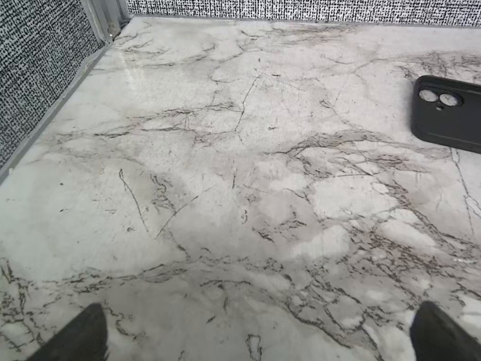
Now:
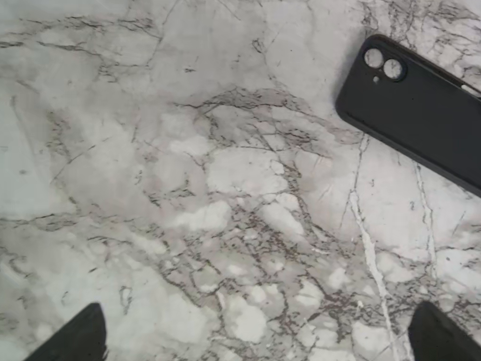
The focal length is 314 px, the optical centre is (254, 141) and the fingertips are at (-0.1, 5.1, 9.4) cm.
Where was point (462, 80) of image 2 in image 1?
out of view
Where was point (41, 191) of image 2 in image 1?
[148, 244]
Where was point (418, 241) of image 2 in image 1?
out of view
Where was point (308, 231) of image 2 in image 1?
[441, 242]
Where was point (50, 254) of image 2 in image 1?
[160, 308]
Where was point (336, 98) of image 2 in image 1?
[410, 126]
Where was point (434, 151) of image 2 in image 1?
out of view
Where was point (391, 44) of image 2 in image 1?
[438, 81]
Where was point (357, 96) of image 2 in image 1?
[429, 122]
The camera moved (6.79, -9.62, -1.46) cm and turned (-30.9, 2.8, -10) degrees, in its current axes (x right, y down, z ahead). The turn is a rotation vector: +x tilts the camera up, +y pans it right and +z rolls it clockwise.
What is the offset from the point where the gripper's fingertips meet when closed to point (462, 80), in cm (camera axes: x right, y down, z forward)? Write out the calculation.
In image 1: out of view, so can't triangulate
Depth by eye: about 25.5 cm
Right of the camera: about 16.8 cm
Down from the camera: about -4.7 cm
Offset = (right, down, depth) - fingertips = (16.8, -4.7, 25.5) - (-0.1, 5.1, 9.4) = (16.9, -9.8, 16.1) cm
Between the fingers? no
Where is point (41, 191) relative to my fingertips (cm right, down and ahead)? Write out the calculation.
In image 1: (148, 244)
Lens distortion: small
With the camera's turn undone = (148, 244) rotated by (30.9, -2.8, 10) degrees = (130, 49)
Shift in y = 49 - 191 = -142 px
Pixels from centre = 49 - 141 = -92 px
Depth = (focal length * move down - pixels from centre * move ahead) / shift = (314 * (-9.62) - (-92) * (-1.46)) / (-142) = (-3020.68 - 134.32) / (-142) = -3155 / (-142) = 22.2 cm
Right of the camera: about -15.2 cm
Down from the camera: about 3.3 cm
Offset = (right, down, depth) - fingertips = (-15.2, 3.3, 22.2) - (-0.1, 5.1, 9.4) = (-15.1, -1.8, 12.8) cm
Between the fingers? no
